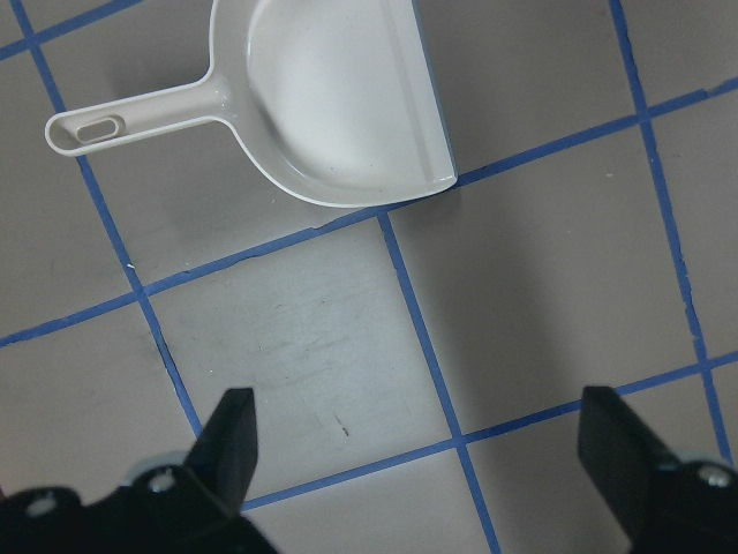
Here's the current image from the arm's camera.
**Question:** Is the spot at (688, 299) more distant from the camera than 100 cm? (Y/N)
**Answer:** N

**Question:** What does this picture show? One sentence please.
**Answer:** A white dustpan lies on a grey tiled floor, with black gripper fingers in the lower corners of the view.

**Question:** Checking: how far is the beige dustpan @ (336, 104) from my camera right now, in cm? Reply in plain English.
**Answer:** It's 46.8 cm away.

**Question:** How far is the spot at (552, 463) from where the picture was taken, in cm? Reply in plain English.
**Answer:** Close to 50.3 cm.

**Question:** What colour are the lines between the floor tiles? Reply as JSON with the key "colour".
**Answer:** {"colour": "blue"}

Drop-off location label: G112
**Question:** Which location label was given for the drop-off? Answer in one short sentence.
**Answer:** The drop-off label is G112.

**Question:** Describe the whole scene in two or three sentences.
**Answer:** The camera looks down at a floor of grey tiles with blue lines between them. An off-white dustpan sits near the top, its handle pointing left and its top edge cut off by the frame. Two dark gripper fingers show at the bottom left and bottom right.

